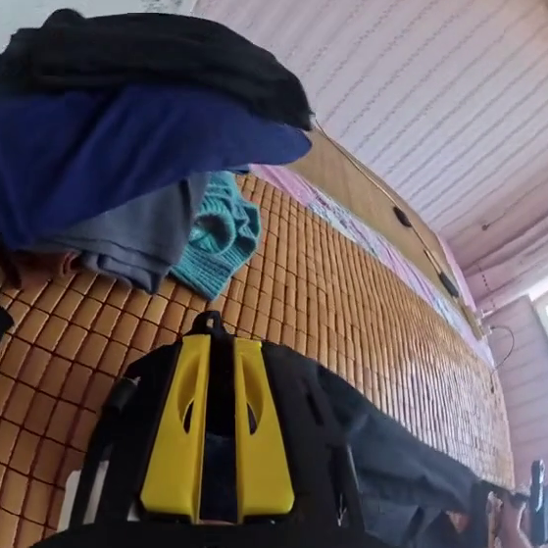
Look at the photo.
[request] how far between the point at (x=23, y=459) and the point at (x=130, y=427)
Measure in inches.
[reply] 8.3 inches
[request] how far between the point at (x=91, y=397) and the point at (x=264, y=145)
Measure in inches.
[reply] 11.8 inches
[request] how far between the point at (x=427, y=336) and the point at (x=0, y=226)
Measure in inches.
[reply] 35.9 inches
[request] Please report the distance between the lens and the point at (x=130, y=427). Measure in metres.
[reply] 0.064 metres
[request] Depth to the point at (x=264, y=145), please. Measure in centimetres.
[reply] 27.2 centimetres
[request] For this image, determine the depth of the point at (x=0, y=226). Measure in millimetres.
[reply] 129 millimetres
